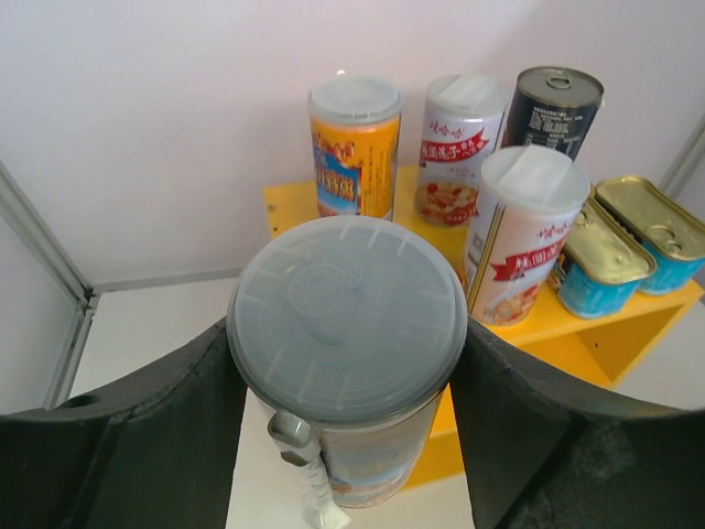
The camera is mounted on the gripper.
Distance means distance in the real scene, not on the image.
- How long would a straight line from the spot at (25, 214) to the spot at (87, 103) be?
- Roughly 23.4 cm.
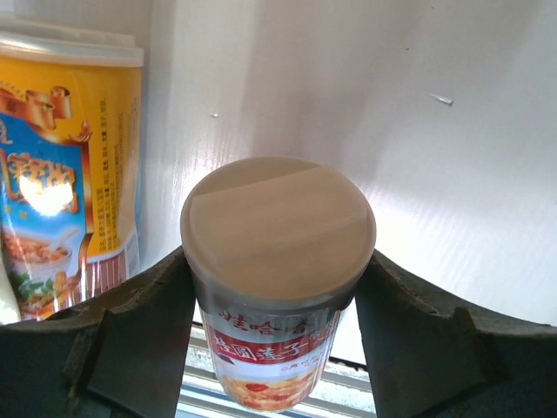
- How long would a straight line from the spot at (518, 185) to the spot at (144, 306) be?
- Roughly 18.7 cm.
